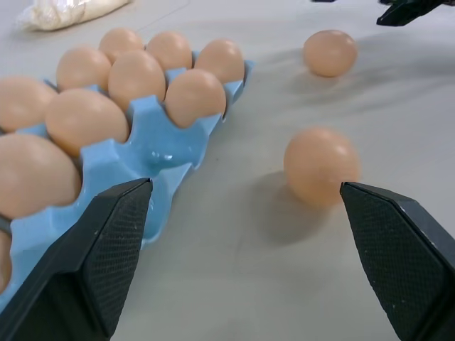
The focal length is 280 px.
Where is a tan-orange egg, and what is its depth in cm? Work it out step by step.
Location: (321, 159)
Edges: (295, 194), (344, 137)
Span in the image = sqrt((344 - 295)^2 + (194 - 137)^2) = 75 px
Actual span ≈ 4.0 cm
Distance = focal length * actual span / span in the image = 280 * 4.0 / 75 = 14.9 cm
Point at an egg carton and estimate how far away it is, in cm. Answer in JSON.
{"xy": [161, 152], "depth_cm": 17.1}
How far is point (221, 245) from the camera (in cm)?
14.9
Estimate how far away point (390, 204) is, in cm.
7.4
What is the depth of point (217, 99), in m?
0.173
